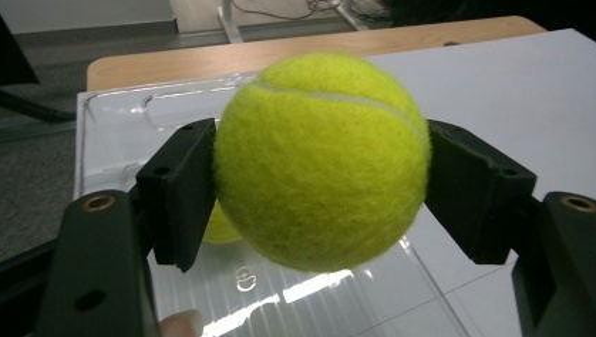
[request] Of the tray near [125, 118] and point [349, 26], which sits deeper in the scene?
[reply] point [349, 26]
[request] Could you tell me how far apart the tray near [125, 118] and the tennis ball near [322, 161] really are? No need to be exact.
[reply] about 8 inches
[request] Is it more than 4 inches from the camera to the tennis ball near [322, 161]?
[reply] no
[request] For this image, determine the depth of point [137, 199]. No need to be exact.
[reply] about 3 inches
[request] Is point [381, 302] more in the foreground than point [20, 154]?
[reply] yes
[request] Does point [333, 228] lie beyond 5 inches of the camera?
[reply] no
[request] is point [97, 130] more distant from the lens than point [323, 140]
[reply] yes
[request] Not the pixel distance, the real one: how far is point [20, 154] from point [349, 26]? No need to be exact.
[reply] about 71 inches
